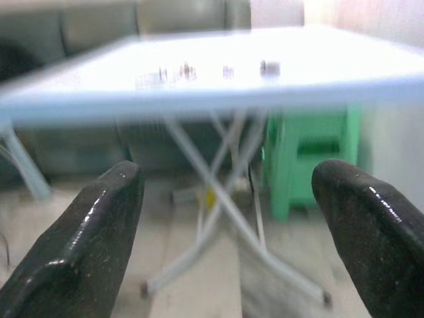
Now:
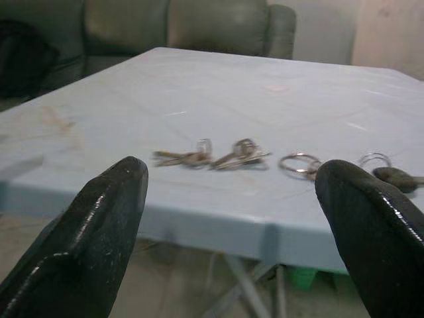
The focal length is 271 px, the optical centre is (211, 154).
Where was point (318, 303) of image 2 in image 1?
[292, 226]
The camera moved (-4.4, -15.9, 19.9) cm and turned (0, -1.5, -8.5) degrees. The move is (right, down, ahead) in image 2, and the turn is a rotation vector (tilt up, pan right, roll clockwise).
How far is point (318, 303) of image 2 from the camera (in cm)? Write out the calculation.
Match in image 1: (292, 226)
Lens distortion: small
With the camera's turn undone = (292, 226) rotated by (0, 1.5, 8.5) degrees = (288, 238)
Shift in y = 238 - 303 = -65 px
Pixels from centre = 238 - 154 = 84 px
Depth = (focal length · move down - pixels from centre · move ahead) / shift = (271 · (-15.9) - 84 · 19.9) / (-65) = (-4308.9 - 1671.6) / (-65) = -5980.5 / (-65) = 92.0 cm
